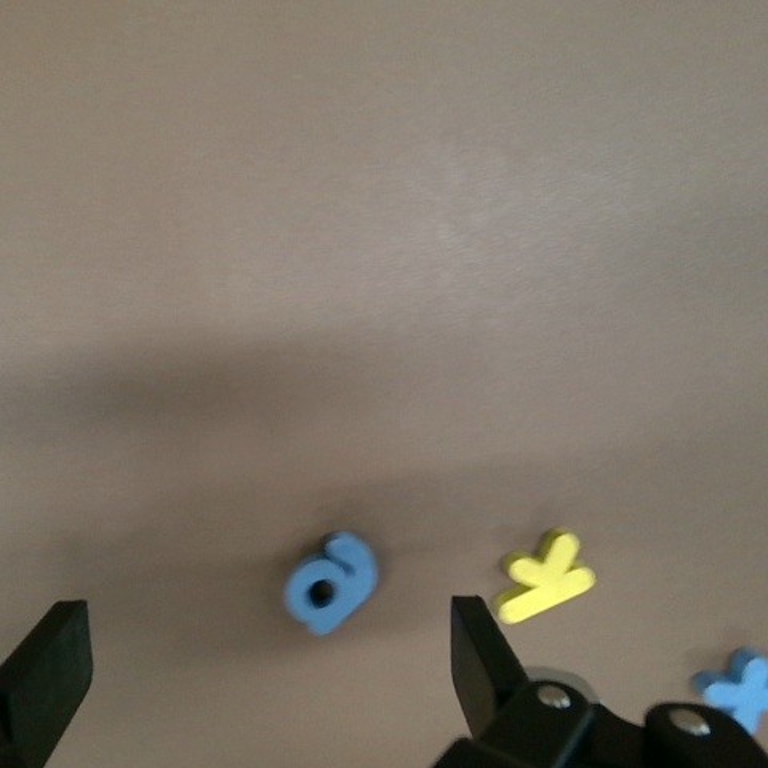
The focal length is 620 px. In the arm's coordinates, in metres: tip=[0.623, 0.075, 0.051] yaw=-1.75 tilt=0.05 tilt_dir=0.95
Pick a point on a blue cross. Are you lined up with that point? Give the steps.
Blue cross: at (746, 692)
Going straight down, the gripper lands at: (285, 540)
Gap right in the image ≈ 0.161 m
Gap up in the image ≈ -0.055 m
Image right, in the arm's axes = (cos(yaw), sin(yaw)) = (cos(-1.75), sin(-1.75)) = (-0.178, -0.984)
Image up, in the arm's axes = (-sin(yaw), cos(yaw)) = (0.984, -0.178)
Move = gap right · image right + gap up · image up = 0.161 · (-0.178, -0.984) + (-0.055) · (0.984, -0.178) = (-0.083, -0.149) m
Goal = tip + move = (0.623, 0.075) + (-0.083, -0.149) = (0.540, -0.074) m
Distance to move = √((-0.083)² + (-0.149)²) = 0.171 m
Lined up (within 0.02 m)? 0.171 ≥ 0.02, so no
